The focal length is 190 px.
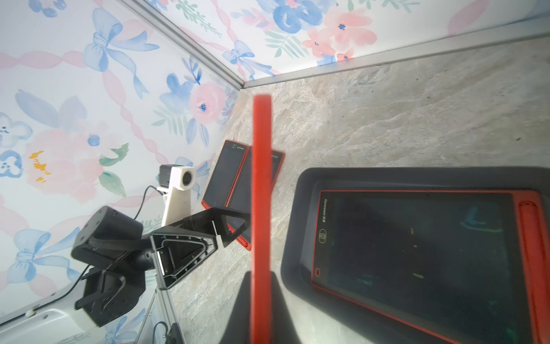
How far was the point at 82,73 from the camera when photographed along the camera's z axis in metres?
0.486

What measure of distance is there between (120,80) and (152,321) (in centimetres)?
72.5

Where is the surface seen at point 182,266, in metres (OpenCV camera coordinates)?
(-0.100, 0.110, 0.239)

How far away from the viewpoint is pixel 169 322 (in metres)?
0.586

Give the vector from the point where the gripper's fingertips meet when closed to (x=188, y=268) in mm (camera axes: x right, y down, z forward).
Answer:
(-96, 64, 151)

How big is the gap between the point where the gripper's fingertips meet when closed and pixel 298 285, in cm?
25.2

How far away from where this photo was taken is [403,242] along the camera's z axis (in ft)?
0.766

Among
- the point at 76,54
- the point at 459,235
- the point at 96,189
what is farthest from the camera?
the point at 96,189

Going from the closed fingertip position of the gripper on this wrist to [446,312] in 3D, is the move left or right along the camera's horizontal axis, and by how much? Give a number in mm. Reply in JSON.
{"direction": "right", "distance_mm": 182}

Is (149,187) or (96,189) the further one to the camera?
(149,187)

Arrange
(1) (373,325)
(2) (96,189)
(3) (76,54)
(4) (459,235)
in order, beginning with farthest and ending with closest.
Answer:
1. (2) (96,189)
2. (3) (76,54)
3. (1) (373,325)
4. (4) (459,235)

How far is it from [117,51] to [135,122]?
177 mm

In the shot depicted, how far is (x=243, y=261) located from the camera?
0.442 m

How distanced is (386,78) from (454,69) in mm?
79

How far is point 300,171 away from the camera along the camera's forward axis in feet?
1.270

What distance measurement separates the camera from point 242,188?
542 mm

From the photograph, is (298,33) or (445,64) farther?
(298,33)

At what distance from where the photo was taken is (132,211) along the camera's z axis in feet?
2.053

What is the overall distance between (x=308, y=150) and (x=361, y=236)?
0.177 meters

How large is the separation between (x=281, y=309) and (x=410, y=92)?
1.082 feet

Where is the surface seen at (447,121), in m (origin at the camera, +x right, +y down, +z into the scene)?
(0.229, -0.059, 0.239)

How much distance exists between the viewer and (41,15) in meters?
0.427

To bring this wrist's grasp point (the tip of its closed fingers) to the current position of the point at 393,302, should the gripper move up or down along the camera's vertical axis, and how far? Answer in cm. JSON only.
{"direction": "down", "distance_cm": 9.0}

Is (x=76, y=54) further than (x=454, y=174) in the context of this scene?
Yes

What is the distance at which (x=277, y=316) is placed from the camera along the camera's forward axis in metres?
0.066

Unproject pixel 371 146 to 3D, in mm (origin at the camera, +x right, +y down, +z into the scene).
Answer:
(166, -37, 295)

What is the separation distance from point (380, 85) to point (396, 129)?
0.082 meters
